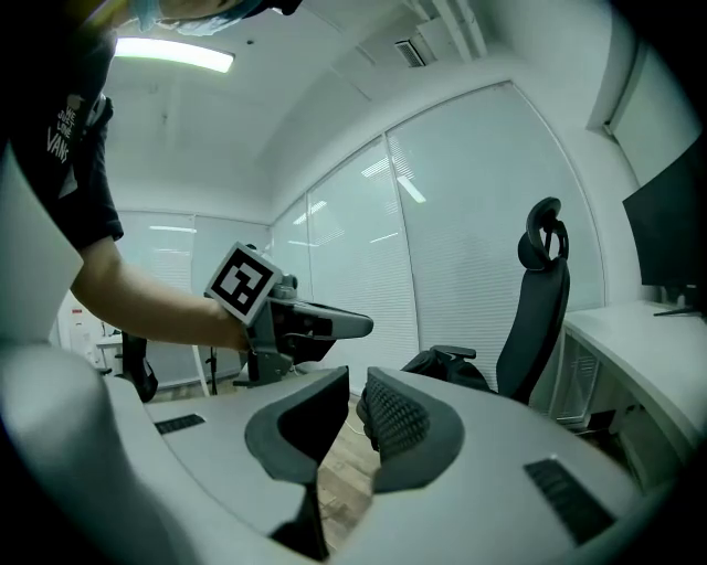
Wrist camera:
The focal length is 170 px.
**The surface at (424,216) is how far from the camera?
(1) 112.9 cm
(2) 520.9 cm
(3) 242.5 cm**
1

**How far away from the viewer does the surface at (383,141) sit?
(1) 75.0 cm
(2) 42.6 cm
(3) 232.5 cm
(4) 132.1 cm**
4

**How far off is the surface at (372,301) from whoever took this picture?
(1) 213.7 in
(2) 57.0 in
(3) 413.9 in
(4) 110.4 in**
2

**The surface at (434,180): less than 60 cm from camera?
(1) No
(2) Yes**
1

